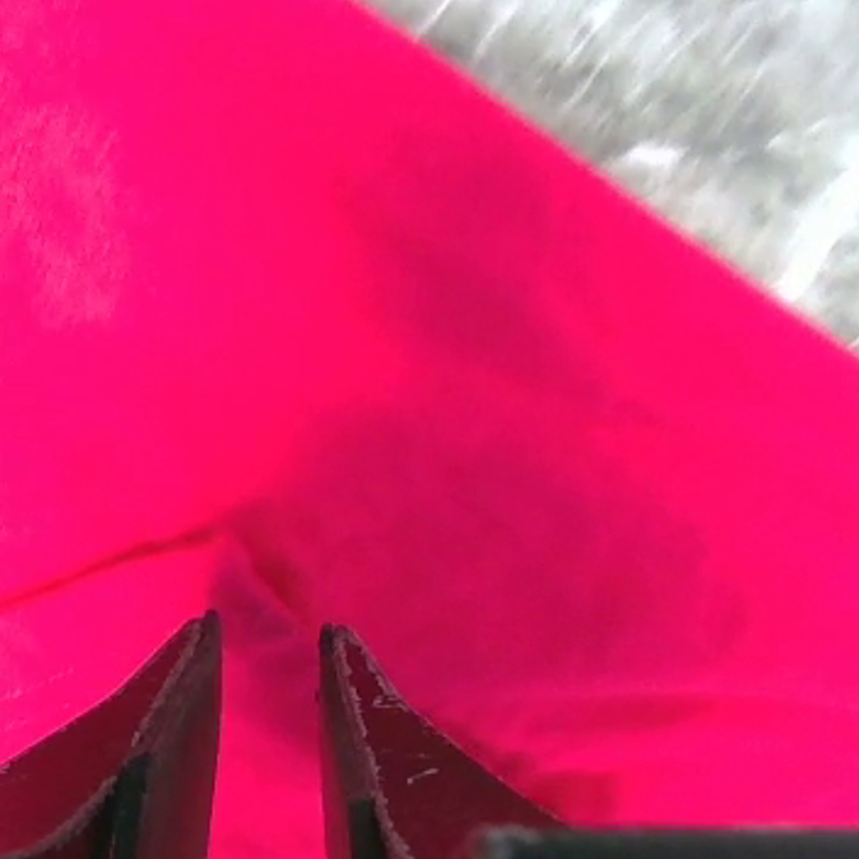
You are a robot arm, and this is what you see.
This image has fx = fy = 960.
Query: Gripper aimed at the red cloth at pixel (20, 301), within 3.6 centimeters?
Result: No
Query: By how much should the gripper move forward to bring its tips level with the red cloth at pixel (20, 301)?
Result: 30 millimeters
